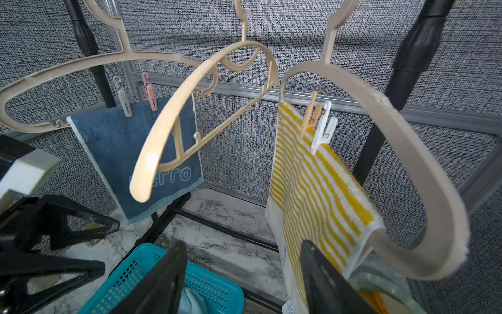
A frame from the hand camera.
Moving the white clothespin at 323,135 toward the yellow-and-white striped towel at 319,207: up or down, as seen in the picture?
down
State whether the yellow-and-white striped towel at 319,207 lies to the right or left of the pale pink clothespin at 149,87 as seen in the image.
right
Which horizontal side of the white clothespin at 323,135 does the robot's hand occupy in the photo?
left
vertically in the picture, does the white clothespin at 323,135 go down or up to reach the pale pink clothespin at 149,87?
up
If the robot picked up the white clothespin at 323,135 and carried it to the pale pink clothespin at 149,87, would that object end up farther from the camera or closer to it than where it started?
farther
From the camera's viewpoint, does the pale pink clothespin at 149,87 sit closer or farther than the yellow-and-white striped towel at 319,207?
farther
